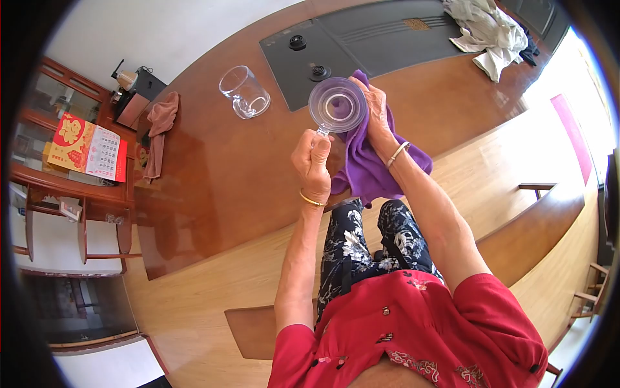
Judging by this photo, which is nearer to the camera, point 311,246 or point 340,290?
point 311,246

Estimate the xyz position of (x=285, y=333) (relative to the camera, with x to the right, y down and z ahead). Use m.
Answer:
(-0.047, 0.214, 0.261)

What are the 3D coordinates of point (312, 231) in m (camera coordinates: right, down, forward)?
(-0.005, 0.057, 0.339)

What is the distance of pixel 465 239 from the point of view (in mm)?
223

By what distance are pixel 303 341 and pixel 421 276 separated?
269mm

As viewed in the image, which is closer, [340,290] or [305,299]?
[305,299]

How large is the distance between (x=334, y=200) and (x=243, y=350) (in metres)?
0.734

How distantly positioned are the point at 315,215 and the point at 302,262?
3.40 inches

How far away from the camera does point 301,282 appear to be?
33.5 centimetres

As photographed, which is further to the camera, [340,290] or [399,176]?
[340,290]

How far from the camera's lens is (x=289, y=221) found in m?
0.389

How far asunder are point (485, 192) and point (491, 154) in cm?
24.9

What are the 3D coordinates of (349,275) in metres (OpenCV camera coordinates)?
(0.087, 0.199, 0.482)

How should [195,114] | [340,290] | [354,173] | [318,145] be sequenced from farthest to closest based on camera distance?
[195,114], [340,290], [354,173], [318,145]

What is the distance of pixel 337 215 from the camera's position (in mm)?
619

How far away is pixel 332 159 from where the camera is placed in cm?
45.0

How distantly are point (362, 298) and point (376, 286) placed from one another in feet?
0.124

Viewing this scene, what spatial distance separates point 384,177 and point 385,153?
0.044m

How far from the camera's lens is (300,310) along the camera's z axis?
31.0 centimetres

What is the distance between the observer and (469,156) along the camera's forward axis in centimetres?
89.7

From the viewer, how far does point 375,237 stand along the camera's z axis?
3.109 feet

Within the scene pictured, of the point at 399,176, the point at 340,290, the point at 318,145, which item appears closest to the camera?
the point at 318,145

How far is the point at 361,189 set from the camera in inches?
13.33
